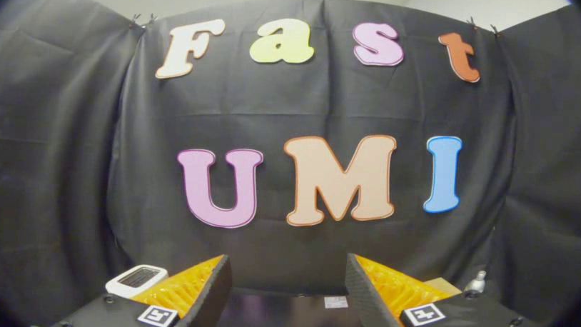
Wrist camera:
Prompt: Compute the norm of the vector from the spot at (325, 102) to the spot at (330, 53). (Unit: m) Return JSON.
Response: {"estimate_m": 0.240}

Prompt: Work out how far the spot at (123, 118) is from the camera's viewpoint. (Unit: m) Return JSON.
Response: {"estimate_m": 0.765}

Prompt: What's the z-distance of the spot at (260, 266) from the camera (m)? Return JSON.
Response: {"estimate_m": 0.754}

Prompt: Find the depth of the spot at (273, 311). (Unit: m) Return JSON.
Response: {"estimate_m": 0.420}

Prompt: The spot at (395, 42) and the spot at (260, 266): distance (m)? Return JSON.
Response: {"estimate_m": 1.149}

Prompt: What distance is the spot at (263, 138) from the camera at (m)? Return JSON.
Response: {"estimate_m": 0.769}

